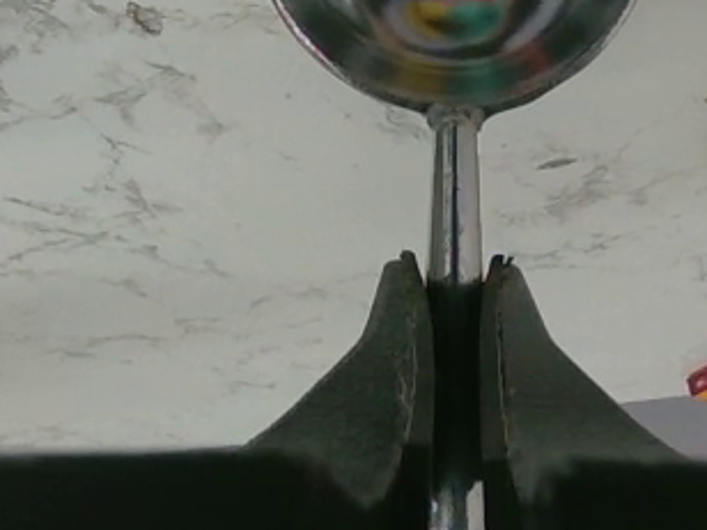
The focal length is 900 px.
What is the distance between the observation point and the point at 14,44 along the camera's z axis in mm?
243

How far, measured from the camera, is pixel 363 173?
31.0 cm

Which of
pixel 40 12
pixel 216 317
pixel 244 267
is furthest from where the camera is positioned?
pixel 216 317

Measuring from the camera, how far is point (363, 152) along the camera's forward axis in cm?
29.9

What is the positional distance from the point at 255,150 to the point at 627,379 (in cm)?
32.3

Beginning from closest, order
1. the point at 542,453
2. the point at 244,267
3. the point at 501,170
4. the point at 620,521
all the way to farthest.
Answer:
the point at 620,521 → the point at 542,453 → the point at 501,170 → the point at 244,267

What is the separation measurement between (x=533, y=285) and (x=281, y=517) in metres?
0.374

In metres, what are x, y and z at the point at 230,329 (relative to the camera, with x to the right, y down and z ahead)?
(-0.053, 0.027, 0.411)

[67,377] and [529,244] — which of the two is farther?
[67,377]

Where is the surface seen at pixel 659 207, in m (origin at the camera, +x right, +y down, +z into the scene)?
(0.123, -0.022, 0.351)

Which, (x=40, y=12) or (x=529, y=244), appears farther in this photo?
(x=529, y=244)

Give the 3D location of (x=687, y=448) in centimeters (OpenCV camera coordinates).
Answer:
(22.9, 12.6, 60.8)

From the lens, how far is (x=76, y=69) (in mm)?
253

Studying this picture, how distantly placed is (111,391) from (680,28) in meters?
0.320

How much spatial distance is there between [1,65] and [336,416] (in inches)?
7.82

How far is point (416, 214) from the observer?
0.337m

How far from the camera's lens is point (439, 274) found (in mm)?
128

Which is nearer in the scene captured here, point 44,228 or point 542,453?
point 542,453

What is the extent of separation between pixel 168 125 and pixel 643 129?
0.158m

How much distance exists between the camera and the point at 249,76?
10.28 inches

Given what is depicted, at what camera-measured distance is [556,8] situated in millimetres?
123

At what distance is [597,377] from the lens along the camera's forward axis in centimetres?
52.2

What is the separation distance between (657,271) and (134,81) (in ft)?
0.834
